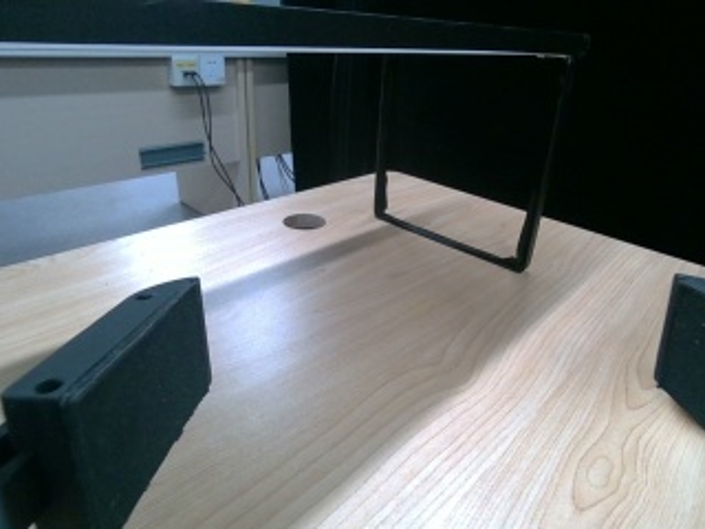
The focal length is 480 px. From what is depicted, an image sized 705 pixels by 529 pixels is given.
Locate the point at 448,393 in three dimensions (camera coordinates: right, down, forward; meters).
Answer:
(0.073, 0.097, 0.358)

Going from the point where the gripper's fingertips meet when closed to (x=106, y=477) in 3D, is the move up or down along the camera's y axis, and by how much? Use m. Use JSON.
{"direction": "down", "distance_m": 0.025}

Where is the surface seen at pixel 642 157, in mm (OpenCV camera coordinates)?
(692, -256, 1099)

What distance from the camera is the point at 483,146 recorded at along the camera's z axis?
1450 millimetres

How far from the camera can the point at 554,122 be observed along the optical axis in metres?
0.483

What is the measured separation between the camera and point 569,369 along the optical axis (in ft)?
1.258

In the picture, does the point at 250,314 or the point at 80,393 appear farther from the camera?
the point at 250,314

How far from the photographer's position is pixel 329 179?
5.995ft

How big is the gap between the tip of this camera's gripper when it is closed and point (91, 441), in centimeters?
7.0

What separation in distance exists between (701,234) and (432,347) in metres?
0.960

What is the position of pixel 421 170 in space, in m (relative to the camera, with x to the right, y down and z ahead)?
(0.246, -0.329, 1.672)

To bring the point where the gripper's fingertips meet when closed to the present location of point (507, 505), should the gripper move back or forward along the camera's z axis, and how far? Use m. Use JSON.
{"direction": "forward", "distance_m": 0.159}

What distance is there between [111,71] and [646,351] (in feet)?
5.457

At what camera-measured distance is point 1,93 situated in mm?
1375

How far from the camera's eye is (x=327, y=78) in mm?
1667

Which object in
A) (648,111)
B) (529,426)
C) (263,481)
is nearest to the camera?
(263,481)

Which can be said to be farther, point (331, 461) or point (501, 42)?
point (501, 42)

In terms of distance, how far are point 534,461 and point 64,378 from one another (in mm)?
299

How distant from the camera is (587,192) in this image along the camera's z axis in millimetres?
1228

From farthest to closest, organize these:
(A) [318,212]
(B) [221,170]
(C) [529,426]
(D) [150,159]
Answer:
(B) [221,170], (D) [150,159], (A) [318,212], (C) [529,426]

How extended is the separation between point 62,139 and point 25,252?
75.0 cm

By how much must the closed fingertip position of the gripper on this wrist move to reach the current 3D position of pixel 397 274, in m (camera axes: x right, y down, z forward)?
(0.035, 0.003, 0.418)

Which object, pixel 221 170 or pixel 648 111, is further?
pixel 221 170

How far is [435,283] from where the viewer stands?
1.687ft

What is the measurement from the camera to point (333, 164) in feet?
5.793

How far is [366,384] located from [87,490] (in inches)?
12.00

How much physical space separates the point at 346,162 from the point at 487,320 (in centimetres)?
132.3
